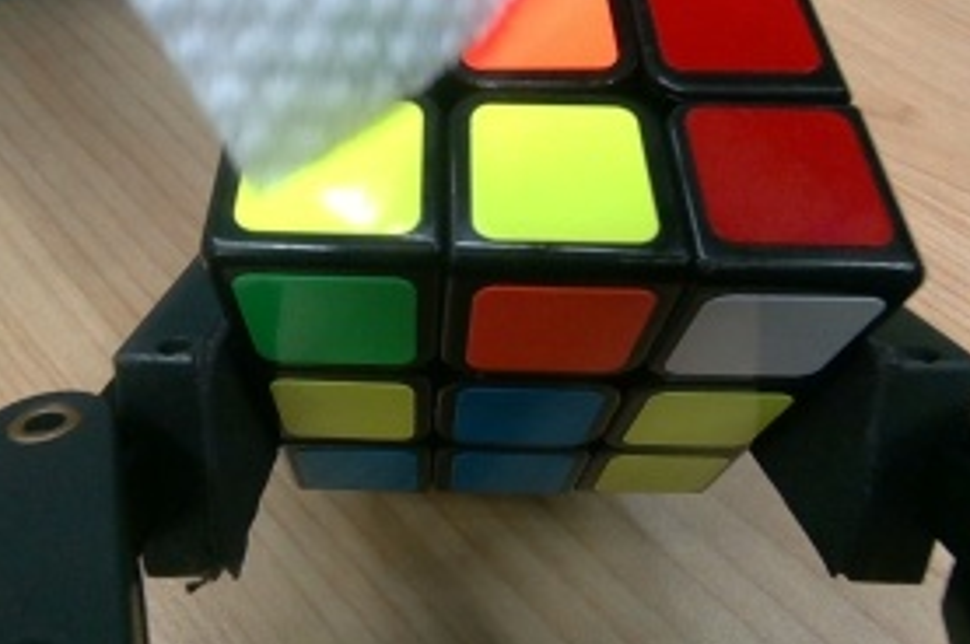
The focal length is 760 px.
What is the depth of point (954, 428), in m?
0.063
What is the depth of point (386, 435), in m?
0.078
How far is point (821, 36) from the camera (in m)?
0.065
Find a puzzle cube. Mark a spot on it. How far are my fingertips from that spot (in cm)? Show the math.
Where the fingertips would meet: at (489, 288), depth: about 11.2 cm
Puzzle cube: at (555, 197), depth: about 5.5 cm
Forward = object depth - fingertip depth = 5.5 - 11.2 = -5.7 cm
Right of the fingertips: about 0.0 cm
Down from the fingertips: about -1.0 cm
Distance = sqrt(forward^2 + right^2 + down^2) = sqrt((-5.7)^2 + 0.0^2 + (-1.0)^2) = 5.8 cm
